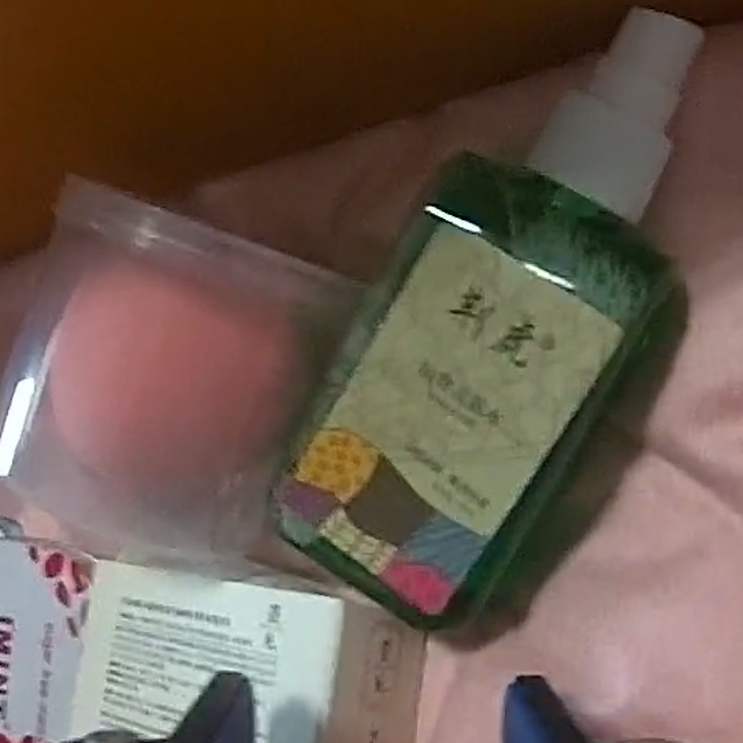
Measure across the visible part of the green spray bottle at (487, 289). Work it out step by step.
Real size ~ 4.3 cm
Edges: (401, 244), (631, 366)
Size in pixels = sqrt((631 - 401)**2 + (366 - 244)**2) = 260 px
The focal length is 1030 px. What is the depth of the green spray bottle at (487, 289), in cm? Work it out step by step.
Distance = focal length * real size / size in pixels = 1030 * 4.3 / 260 = 17.0 cm
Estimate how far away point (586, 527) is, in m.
0.179
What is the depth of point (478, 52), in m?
0.174
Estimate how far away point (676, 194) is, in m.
0.168
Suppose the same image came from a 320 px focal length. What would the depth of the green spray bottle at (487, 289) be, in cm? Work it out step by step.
Distance = focal length * real size / size in pixels = 320 * 4.3 / 260 = 5.3 cm
